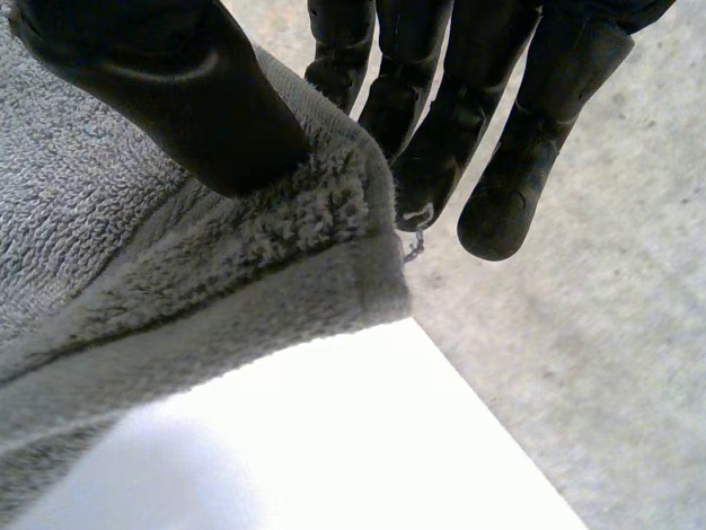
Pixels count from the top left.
Is the spot at pixel (594, 425) or is the spot at pixel (641, 86) the farther one from the camera?
Answer: spot at pixel (594, 425)
Find the depth of the spot at pixel (597, 106). Measure in inches.
Answer: 21.1
From this vantage point, how far off is the spot at pixel (590, 177)? Measure in inches.
Answer: 21.7
Let me know the depth of the spot at pixel (530, 231). Measure in inches.
Answer: 23.5
Quick check: how far is the spot at pixel (590, 177) from the spot at pixel (565, 165)? Measure in inches.
Answer: 1.3
Is it the spot at pixel (565, 165) or the spot at pixel (466, 289) that's closer to the camera?
Answer: spot at pixel (565, 165)
how far the spot at pixel (466, 289) from the spot at pixel (594, 425)
Measure in inches.
Answer: 9.7
